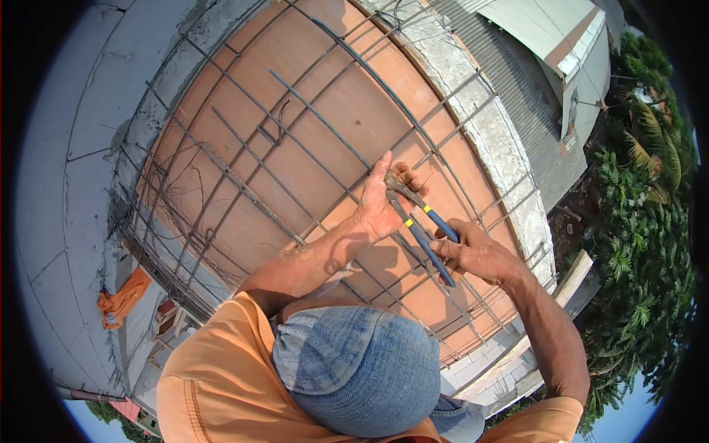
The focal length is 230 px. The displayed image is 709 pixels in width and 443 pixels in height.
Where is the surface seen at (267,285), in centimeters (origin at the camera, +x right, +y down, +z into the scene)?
(-13.6, 9.2, 29.9)

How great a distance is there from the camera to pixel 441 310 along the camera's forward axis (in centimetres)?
57.4

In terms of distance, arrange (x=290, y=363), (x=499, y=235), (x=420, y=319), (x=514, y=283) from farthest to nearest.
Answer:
(x=420, y=319)
(x=499, y=235)
(x=514, y=283)
(x=290, y=363)

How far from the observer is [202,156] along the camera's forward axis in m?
0.347

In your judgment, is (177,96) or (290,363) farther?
(177,96)

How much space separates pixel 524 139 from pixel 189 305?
21.064 ft

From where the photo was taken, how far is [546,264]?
54.5 cm

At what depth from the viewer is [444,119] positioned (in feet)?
1.242

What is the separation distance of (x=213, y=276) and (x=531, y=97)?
20.847 feet

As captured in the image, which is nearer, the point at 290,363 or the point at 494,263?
the point at 290,363

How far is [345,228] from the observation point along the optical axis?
13.47 inches

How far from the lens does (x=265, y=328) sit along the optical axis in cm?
19.4

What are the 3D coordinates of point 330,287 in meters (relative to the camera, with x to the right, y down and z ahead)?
(-0.066, 0.135, 0.455)

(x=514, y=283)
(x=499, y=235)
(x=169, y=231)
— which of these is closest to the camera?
(x=514, y=283)

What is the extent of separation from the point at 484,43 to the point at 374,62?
5533 mm

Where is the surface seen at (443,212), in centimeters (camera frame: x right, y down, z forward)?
(17.9, -2.1, 47.2)

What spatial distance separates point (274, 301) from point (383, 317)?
0.213 metres

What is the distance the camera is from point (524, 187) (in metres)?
0.430

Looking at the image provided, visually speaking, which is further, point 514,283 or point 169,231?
point 169,231

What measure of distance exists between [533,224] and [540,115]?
19.367 ft

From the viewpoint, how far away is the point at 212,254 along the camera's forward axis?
1.412 feet

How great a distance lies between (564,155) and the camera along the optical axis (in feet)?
14.085

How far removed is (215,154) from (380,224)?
33.1 cm
